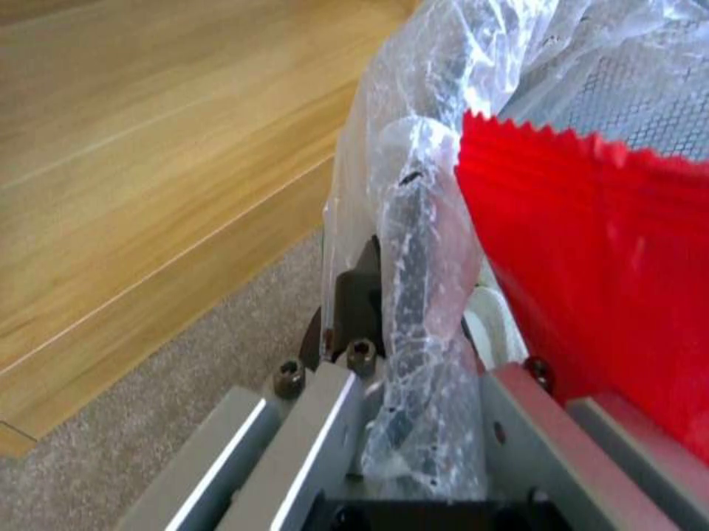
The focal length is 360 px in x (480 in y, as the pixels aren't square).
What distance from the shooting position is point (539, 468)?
0.070m

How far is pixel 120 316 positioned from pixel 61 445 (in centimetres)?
9.5

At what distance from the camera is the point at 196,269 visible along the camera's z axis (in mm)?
279

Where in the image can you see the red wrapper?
[591,257]

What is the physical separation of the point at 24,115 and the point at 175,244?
152 mm

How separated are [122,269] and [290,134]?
0.527 feet

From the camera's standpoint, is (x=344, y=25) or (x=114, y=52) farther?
(x=344, y=25)

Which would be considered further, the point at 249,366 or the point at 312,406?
the point at 249,366

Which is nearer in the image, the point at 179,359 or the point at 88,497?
the point at 88,497

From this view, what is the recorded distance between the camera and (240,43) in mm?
381

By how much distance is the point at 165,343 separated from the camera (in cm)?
31.0

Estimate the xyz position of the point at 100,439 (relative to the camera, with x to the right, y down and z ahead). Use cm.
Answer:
(-19.1, 10.0, 27.5)

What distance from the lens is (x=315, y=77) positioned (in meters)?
0.377

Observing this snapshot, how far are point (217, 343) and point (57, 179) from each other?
14.8 cm

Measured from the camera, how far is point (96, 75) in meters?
0.319

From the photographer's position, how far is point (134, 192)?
27.1 cm

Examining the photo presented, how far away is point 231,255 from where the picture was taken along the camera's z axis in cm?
30.3

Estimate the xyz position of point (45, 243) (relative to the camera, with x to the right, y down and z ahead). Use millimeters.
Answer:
(-202, -10, 240)
